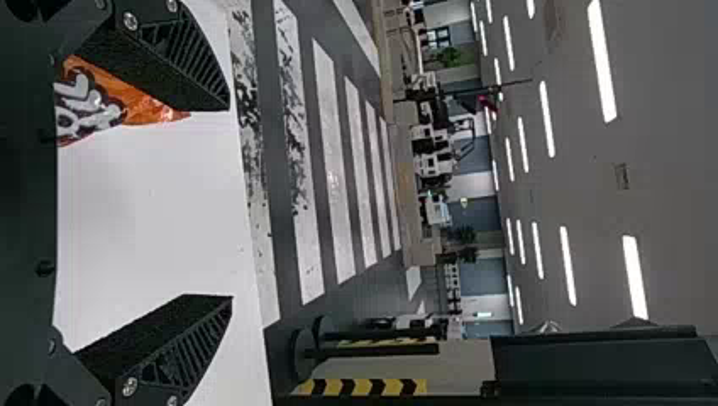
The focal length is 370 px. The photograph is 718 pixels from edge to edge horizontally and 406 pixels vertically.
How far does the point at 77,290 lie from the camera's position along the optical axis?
1.159 ft

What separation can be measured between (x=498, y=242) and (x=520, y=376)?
1381.2 cm

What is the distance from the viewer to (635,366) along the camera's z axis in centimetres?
130.3

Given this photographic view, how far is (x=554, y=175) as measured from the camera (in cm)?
610.1

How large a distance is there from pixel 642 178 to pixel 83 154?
12.955ft

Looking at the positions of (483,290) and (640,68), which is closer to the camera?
(640,68)

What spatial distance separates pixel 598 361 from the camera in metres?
1.341

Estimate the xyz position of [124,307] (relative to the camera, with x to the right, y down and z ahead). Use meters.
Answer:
(-0.263, 0.116, 0.399)

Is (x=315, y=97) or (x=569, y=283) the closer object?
(x=315, y=97)

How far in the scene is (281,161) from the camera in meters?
2.473

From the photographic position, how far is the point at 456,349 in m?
2.721

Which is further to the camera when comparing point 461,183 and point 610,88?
point 461,183

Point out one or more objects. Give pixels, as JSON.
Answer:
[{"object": "orange bag", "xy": [144, 109]}]

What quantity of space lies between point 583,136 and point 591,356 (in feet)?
12.912

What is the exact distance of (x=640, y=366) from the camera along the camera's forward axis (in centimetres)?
129.9

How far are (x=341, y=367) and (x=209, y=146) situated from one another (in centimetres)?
240.6

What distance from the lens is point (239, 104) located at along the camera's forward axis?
6.775 ft

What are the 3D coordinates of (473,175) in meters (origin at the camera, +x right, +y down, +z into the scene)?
(4.381, -1.064, 14.856)
